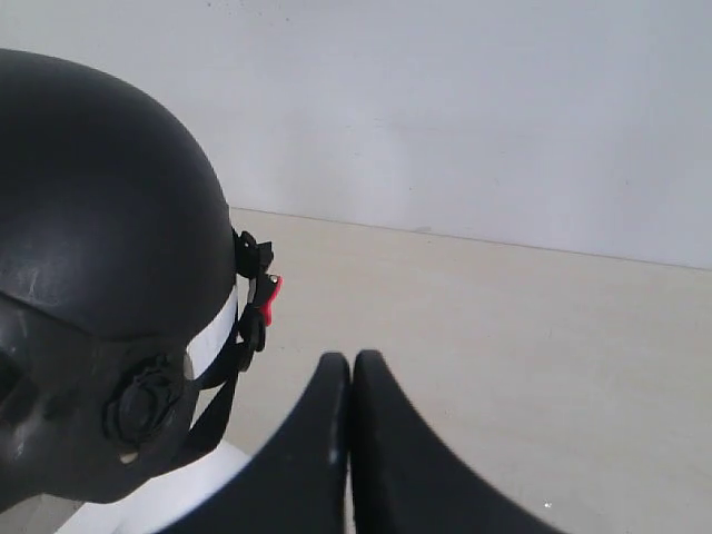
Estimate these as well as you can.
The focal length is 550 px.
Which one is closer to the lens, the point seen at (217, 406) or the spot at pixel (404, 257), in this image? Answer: the point seen at (217, 406)
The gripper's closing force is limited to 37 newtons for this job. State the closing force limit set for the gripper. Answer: The gripper's closing force is limited to 37 newtons.
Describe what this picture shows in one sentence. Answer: A glossy black helmet with a dark strap and a small red part sits at the left on a beige surface, with dark gripper fingers at the bottom and a pale wall behind.
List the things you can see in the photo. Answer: Black helmet, white object beneath it, dark gripper fingers, beige surface, pale wall
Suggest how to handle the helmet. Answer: Grip it gently by the rim, avoiding scratches to the glossy shell
